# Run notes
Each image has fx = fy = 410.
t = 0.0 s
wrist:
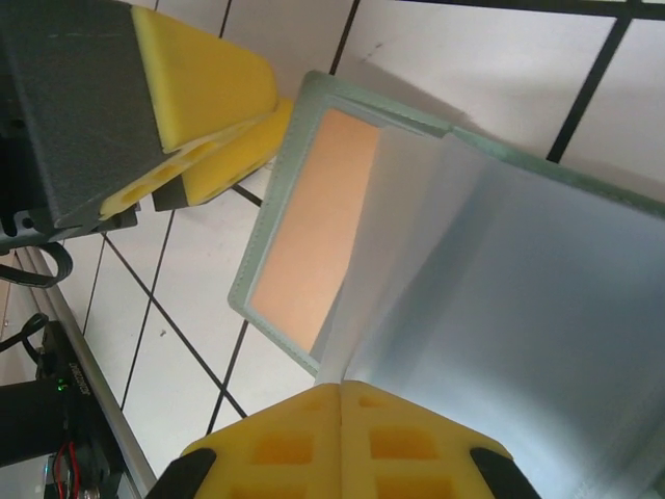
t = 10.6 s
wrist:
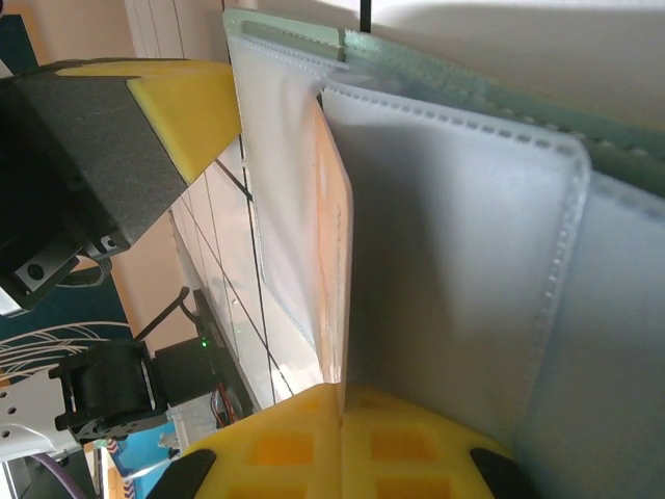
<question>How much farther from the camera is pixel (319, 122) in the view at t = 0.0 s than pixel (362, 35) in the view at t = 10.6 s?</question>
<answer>8.2 centimeters.</answer>
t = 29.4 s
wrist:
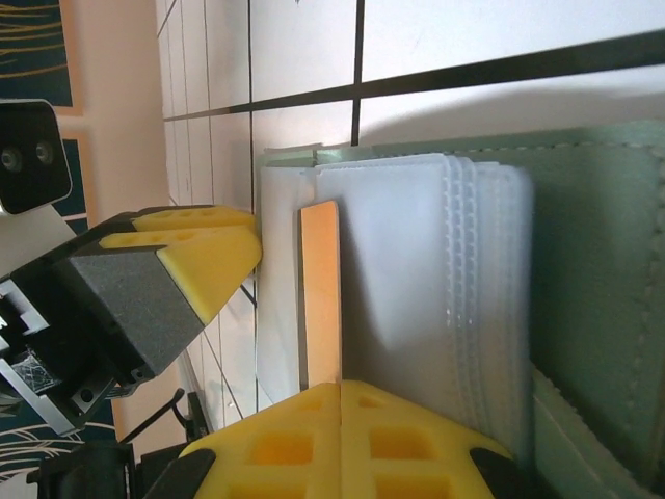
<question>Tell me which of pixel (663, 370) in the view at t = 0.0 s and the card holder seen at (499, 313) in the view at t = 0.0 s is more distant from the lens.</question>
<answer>The card holder seen at (499, 313) in the view at t = 0.0 s.</answer>
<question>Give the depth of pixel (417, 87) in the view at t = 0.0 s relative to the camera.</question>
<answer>14.7 centimeters.</answer>
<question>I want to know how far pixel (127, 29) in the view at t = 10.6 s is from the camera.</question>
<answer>51.5 centimeters.</answer>
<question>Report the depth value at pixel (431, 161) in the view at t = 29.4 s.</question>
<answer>7.2 centimeters.</answer>
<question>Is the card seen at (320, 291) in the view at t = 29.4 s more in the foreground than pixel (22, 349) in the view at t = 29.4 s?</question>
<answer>Yes.</answer>
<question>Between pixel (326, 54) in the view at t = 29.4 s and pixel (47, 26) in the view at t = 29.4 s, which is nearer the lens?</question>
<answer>Pixel (326, 54) in the view at t = 29.4 s.</answer>
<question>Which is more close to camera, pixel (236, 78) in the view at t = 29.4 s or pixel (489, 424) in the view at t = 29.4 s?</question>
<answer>Pixel (489, 424) in the view at t = 29.4 s.</answer>
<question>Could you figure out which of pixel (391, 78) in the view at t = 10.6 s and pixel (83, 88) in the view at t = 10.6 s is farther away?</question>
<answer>Pixel (83, 88) in the view at t = 10.6 s.</answer>
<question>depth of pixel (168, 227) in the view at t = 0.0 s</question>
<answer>26.9 centimeters.</answer>
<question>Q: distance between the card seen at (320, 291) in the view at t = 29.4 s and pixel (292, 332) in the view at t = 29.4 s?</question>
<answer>5.1 centimeters.</answer>
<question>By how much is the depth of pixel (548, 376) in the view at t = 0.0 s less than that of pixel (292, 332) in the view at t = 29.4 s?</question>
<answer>3.9 centimeters.</answer>
